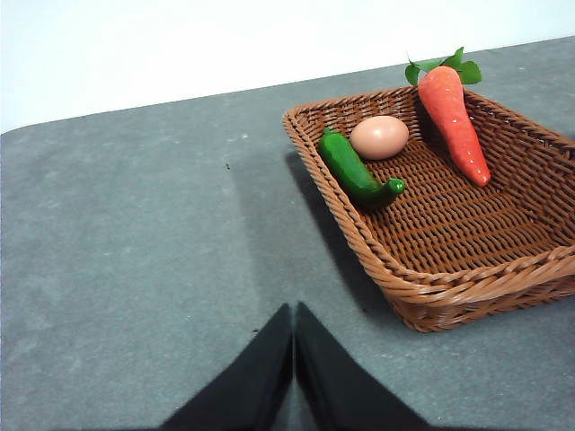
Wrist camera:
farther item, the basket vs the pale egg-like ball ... The pale egg-like ball.
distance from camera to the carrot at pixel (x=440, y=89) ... 16.0 in.
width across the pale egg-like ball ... 2.3 in.
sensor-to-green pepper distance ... 14.1 in.
